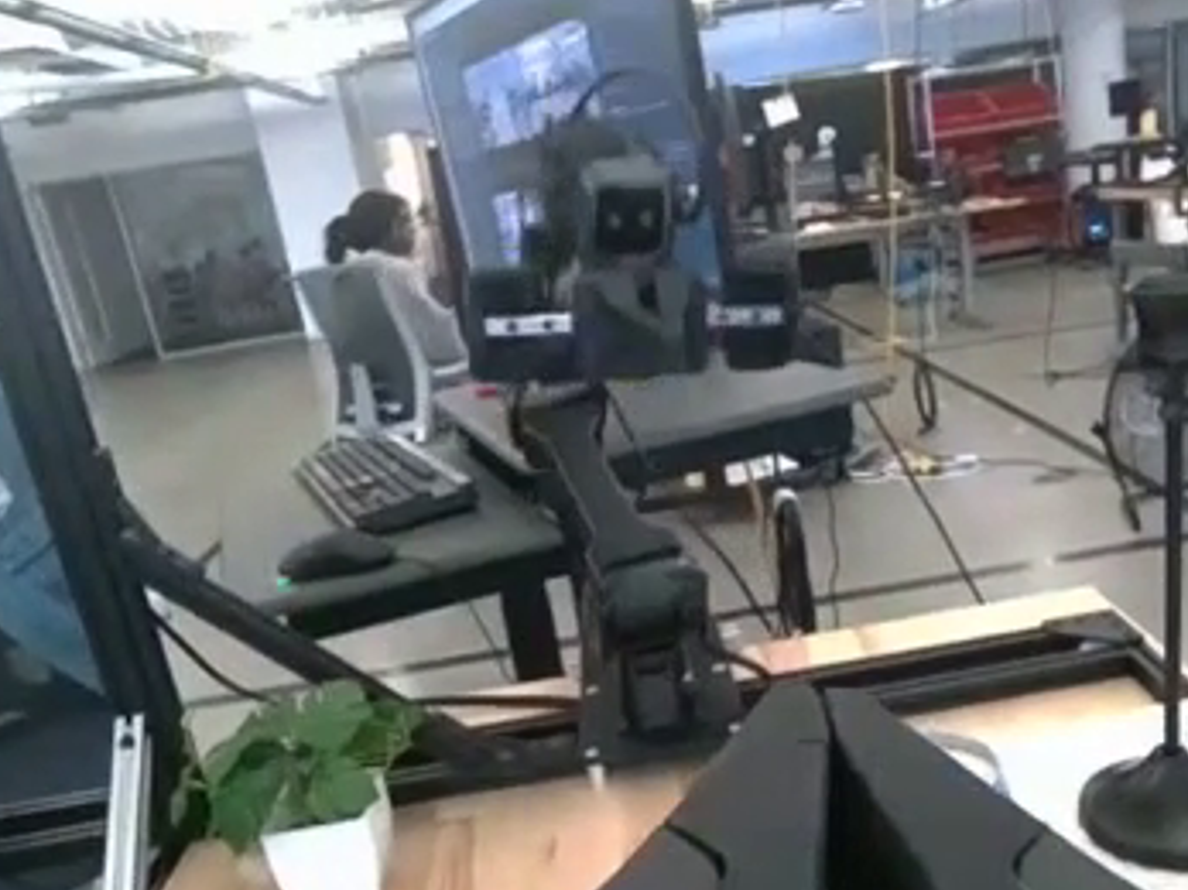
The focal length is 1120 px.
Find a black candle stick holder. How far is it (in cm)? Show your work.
Pixel: (1176, 812)
Endpoints: (1174, 275), (1174, 867)
Apparent span = 867 - 275 = 592 px
Actual span ≈ 20.8 cm
Depth = focal length · actual span / apparent span = 1120 · 20.8 / 592 = 39.4 cm
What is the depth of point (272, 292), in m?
4.627
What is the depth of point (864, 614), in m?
3.001
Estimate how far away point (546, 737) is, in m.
0.864
